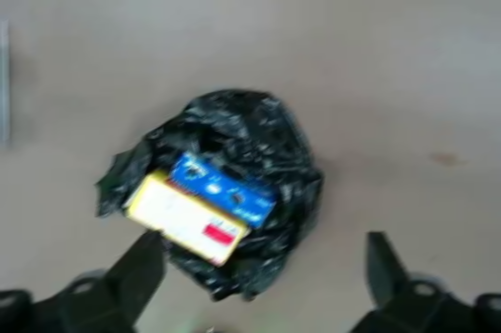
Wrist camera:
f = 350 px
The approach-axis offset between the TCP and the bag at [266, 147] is 36.9 cm.
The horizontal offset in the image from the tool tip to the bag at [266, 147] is 2.7 cm left.
